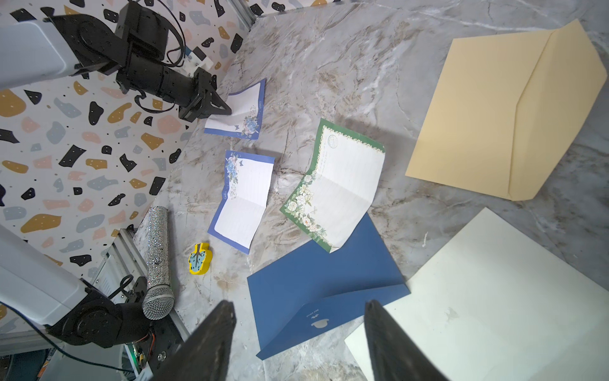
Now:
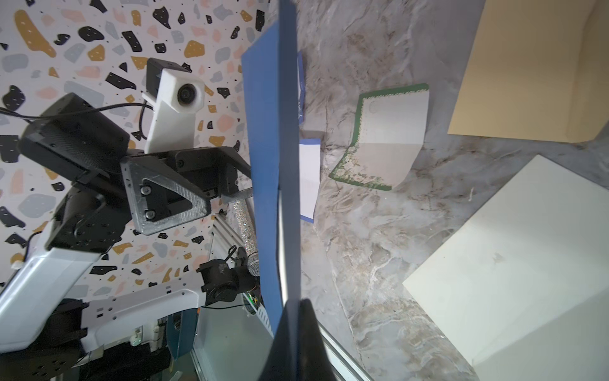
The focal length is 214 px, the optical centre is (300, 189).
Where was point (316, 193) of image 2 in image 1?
[259, 219]
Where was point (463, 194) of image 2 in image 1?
[418, 238]
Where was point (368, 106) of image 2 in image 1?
[327, 138]
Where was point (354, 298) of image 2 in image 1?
[282, 360]
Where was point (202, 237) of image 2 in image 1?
[88, 257]
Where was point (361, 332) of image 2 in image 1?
out of view
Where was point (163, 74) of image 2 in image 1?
out of view
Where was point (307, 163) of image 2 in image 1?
[254, 183]
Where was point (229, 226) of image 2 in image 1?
[135, 247]
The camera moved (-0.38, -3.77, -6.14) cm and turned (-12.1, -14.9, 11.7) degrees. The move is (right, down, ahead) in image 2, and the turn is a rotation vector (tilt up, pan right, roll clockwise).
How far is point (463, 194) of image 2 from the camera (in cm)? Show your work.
Match in image 1: (418, 238)
Lens distortion: small
With the camera's turn undone = (418, 238) rotated by (12.1, 14.9, -11.7) degrees = (507, 161)
Parallax in x = 507 − 463 = 44 px
Pixels from centre = 507 − 300 = 207 px
Depth = (focal length × move right − pixels from centre × move ahead) / parallax = (214 × (-0.38) − 207 × (-6.14)) / 44 = (-81.32 − (-1270.98)) / 44 = 1189.66 / 44 = 27.0 cm
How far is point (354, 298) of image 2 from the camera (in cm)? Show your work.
Match in image 1: (282, 360)
Lens distortion: small, but non-square pixels can throw off triangulation
Estimated depth ≈ 37.9 cm
